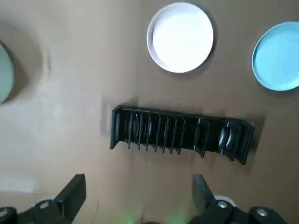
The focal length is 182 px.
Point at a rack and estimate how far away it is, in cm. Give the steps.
Location: (179, 136)
Opposite edges: (111, 126), (251, 142)
Apparent size = √((251 - 111)² + (142 - 126)²) = 141 px
Actual size ≈ 40.2 cm
Distance from the camera = focal length × actual size / apparent size = 182 × 40.2 / 141 = 51.9 cm
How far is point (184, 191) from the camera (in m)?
0.640
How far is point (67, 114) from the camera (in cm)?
59.2
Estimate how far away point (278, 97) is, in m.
0.550
